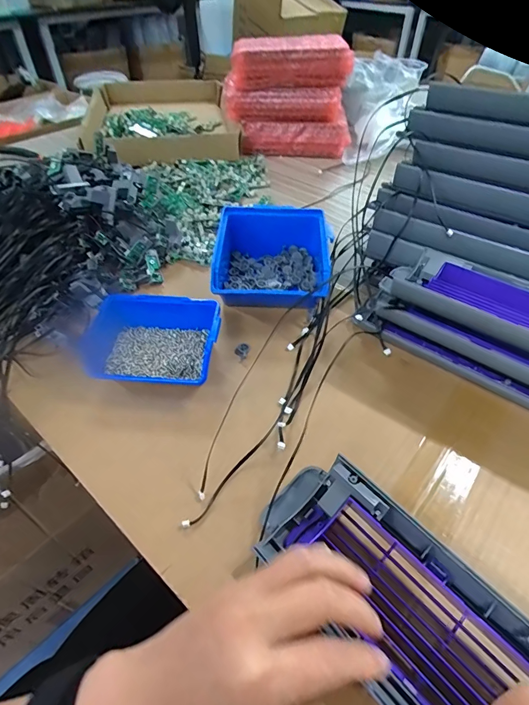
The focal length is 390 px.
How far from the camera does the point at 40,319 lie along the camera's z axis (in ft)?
1.195

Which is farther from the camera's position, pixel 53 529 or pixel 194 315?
pixel 53 529

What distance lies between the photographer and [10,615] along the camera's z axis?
2.232 feet

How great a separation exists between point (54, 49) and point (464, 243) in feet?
8.891

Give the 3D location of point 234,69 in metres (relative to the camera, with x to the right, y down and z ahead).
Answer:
(-0.051, -0.482, 0.664)

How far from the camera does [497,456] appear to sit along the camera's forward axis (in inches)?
12.23

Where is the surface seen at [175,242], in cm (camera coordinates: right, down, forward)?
(-10.9, -13.5, 47.7)

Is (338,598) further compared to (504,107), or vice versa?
(504,107)

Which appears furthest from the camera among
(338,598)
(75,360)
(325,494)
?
(75,360)

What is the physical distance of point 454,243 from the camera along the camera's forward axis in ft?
1.230

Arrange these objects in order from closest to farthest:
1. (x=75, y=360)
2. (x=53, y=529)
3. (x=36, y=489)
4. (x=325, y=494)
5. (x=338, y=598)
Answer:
(x=338, y=598) < (x=325, y=494) < (x=75, y=360) < (x=36, y=489) < (x=53, y=529)

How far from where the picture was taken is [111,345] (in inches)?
14.27

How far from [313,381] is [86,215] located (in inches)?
12.51

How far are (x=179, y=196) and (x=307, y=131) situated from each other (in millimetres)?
304

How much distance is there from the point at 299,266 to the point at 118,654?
0.379 metres

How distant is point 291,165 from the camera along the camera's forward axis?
2.273 feet

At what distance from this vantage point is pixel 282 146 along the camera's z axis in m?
0.726

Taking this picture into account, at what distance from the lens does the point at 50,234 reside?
0.405 meters

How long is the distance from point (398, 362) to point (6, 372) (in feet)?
1.196

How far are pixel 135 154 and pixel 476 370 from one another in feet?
2.069

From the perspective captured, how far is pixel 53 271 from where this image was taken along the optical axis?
38.0 cm

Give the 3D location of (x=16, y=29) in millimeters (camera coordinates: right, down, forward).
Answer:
(-1315, -1714, 2071)

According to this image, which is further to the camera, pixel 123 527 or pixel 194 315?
pixel 194 315
